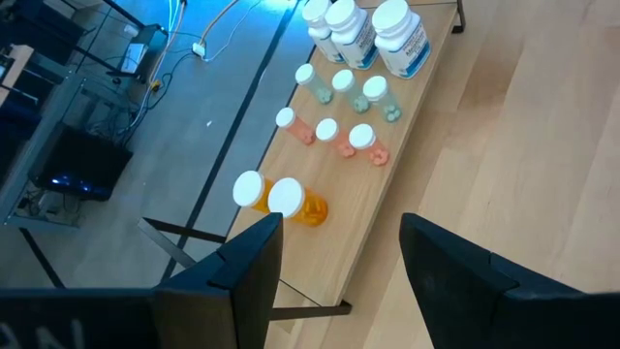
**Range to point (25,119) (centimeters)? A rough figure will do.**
227

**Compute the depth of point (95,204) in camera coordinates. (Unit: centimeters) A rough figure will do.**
257

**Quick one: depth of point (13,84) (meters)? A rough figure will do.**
2.18

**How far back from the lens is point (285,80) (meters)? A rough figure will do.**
1.92

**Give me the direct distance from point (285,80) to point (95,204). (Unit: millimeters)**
1936

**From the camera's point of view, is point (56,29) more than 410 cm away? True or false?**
False.

